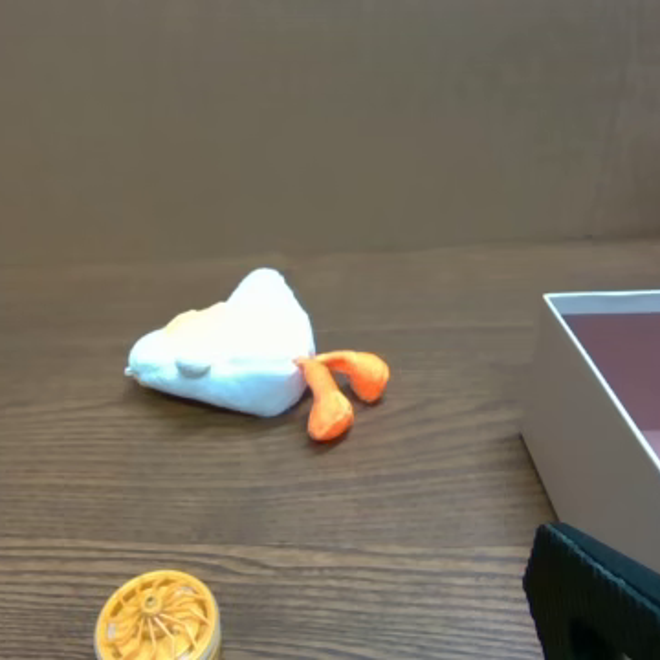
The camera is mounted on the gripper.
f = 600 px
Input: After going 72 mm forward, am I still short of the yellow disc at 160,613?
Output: yep
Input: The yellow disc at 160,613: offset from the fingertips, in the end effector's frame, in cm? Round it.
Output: left: 3 cm, down: 14 cm, forward: 10 cm
